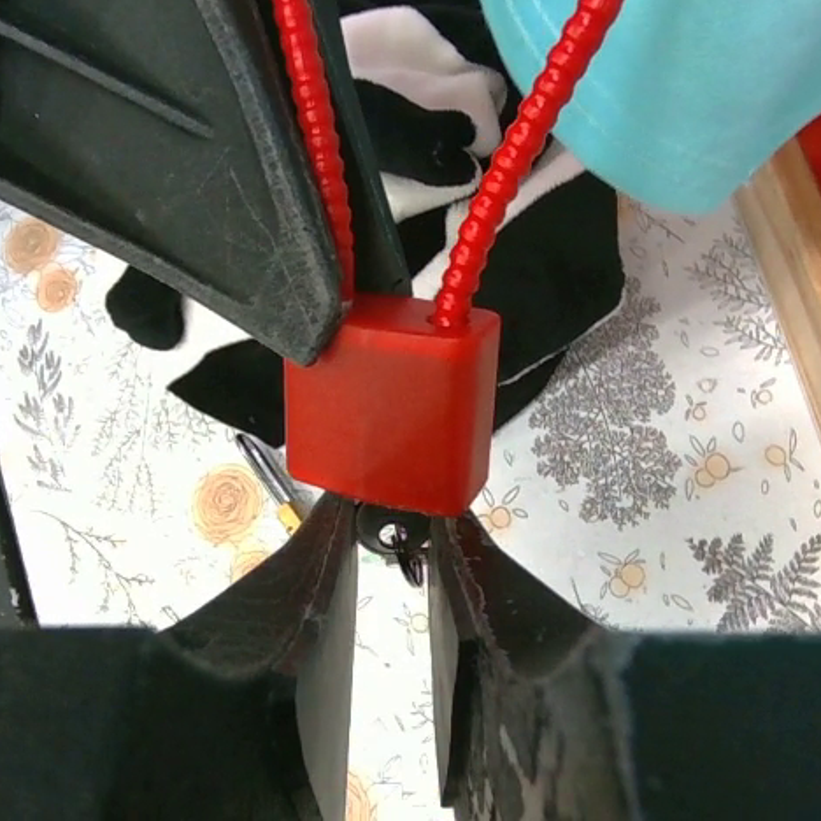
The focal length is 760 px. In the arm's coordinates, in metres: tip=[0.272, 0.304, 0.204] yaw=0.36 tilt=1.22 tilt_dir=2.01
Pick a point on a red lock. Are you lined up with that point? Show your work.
Red lock: pixel (393, 395)
Spot straight below the gripper: (394, 501)
Gap right in the image ~ 0.009 m
Gap up in the image ~ 0.008 m
Image right, in the arm's axes = (cos(yaw), sin(yaw)) = (cos(0.36), sin(0.36)) = (0.936, 0.352)
Image up, in the arm's axes = (-sin(yaw), cos(yaw)) = (-0.352, 0.936)
Move = gap right * image right + gap up * image up = 0.009 * (0.936, 0.352) + 0.008 * (-0.352, 0.936) = (0.006, 0.011) m
Goal = tip + move = (0.272, 0.304) + (0.006, 0.011) = (0.278, 0.315) m
Distance to move = sqrt(0.006**2 + 0.011**2) = 0.013 m
Lined up (within 0.02 m)? 0.013 < 0.02, so yes
